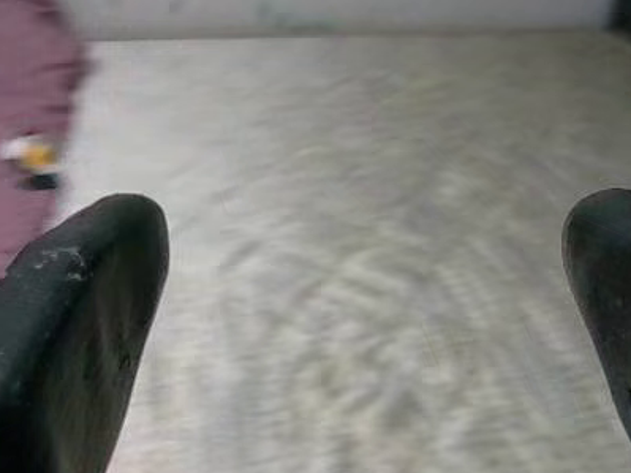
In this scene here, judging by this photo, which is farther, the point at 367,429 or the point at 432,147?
the point at 432,147

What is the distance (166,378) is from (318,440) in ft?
0.486

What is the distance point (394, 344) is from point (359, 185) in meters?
0.287

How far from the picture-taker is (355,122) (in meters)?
1.018

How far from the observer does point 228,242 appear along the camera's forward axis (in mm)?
751

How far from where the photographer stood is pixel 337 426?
55.4cm

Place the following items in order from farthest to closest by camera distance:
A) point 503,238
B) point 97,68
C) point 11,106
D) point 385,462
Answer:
1. point 97,68
2. point 11,106
3. point 503,238
4. point 385,462

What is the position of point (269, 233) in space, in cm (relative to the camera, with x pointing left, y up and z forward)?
(5.4, 0.5, 76.9)

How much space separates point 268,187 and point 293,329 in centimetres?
26.2

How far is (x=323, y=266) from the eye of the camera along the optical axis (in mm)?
724

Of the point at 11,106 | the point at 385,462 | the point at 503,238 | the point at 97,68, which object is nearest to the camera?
the point at 385,462

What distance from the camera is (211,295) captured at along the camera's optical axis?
678mm

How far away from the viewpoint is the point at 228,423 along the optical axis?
553 mm

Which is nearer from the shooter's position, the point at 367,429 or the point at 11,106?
the point at 367,429

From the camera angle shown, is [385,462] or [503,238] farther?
[503,238]

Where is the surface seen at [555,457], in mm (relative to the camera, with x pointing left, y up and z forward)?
(-197, -181, 537)

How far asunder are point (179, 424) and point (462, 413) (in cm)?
24.2

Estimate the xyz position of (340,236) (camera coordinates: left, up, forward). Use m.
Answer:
(-0.030, 0.001, 0.769)

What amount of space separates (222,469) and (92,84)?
77.6 cm

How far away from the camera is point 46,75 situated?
101.7 centimetres

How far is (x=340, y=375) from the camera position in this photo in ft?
1.964

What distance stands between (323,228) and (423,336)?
201mm

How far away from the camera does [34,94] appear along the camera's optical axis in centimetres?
96.7
